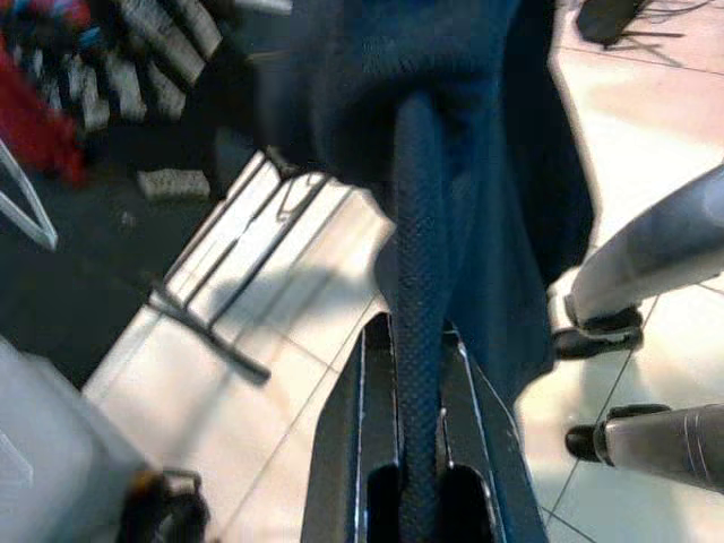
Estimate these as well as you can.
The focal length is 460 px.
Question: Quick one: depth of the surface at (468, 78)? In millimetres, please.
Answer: 91 millimetres

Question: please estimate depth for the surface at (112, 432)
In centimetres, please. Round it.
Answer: 88 centimetres

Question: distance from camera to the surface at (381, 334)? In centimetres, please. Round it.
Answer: 8 centimetres

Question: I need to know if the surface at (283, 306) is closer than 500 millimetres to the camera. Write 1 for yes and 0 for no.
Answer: 0

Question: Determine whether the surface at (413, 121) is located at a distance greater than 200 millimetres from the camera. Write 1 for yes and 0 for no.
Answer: 0

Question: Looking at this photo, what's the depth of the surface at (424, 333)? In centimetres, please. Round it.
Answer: 8 centimetres

